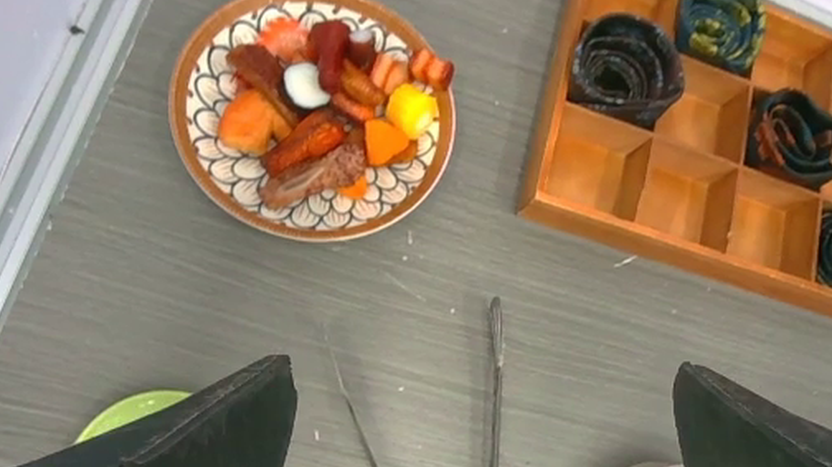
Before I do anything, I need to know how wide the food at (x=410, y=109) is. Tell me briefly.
3.4 cm or so.
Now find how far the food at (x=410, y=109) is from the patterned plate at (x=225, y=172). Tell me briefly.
~14.2 cm
